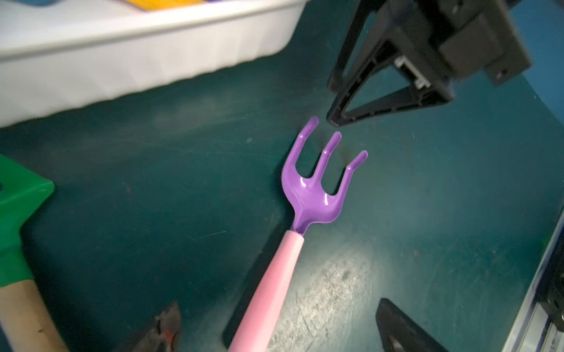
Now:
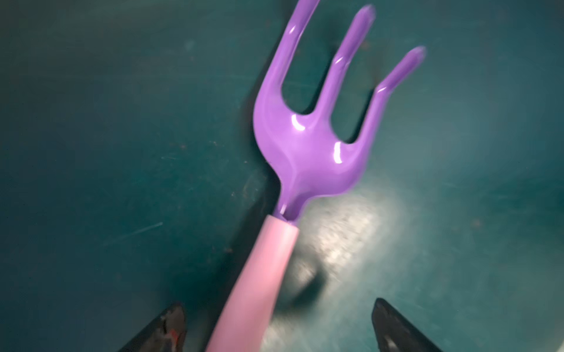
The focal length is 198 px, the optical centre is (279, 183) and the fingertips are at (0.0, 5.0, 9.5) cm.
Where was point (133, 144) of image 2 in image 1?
[215, 186]
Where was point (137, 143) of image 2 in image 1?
[216, 185]
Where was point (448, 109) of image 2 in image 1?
[388, 182]
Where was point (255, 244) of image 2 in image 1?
[279, 245]
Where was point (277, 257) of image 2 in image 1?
[292, 254]
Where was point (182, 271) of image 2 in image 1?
[232, 262]
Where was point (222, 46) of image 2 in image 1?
[265, 141]
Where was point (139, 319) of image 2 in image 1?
[203, 291]
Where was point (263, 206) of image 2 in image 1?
[282, 227]
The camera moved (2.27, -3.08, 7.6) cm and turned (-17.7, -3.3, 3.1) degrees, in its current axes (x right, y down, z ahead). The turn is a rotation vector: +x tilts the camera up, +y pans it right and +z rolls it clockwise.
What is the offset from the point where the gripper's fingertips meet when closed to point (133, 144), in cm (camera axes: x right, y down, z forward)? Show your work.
Match in image 1: (215, 186)
Lens distortion: small
With the camera's turn undone = (215, 186) rotated by (17.7, 3.3, -3.1) degrees = (224, 127)
Shift in x = 224 - 133 = 91 px
Pixels from centre = 224 - 279 = -55 px
Depth = (focal length * move right - pixels from centre * move ahead) / shift = (198 * 2.27 - (-55) * 7.6) / 91 = (449.46 - (-418)) / 91 = 867.46 / 91 = 9.5 cm
Right of the camera = (x - centre x) * depth / focal length = (133 - 279) * 9.5 / 198 = -7.0 cm
Down from the camera = (y - centre y) * depth / focal length = (144 - 183) * 9.5 / 198 = -1.9 cm
Offset = (right, down, depth) - fingertips = (-7.0, -1.9, 9.5) - (0.0, 5.0, 9.5) = (-7.0, -6.9, 0.0) cm
Between the fingers? no
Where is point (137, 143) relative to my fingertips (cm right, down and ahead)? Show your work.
Match in image 1: (216, 185)
Lens distortion: small
With the camera's turn undone = (216, 185) rotated by (17.7, 3.3, -3.1) degrees = (225, 126)
Shift in x = 225 - 137 = 88 px
Pixels from centre = 225 - 279 = -54 px
Depth = (focal length * move right - pixels from centre * move ahead) / shift = (198 * 2.27 - (-54) * 7.6) / 88 = (449.46 - (-410.4)) / 88 = 859.86 / 88 = 9.8 cm
Right of the camera = (x - centre x) * depth / focal length = (137 - 279) * 9.8 / 198 = -7.0 cm
Down from the camera = (y - centre y) * depth / focal length = (143 - 183) * 9.8 / 198 = -2.0 cm
Offset = (right, down, depth) - fingertips = (-7.0, -2.0, 9.8) - (0.0, 5.0, 9.5) = (-7.0, -7.0, 0.3) cm
Between the fingers? no
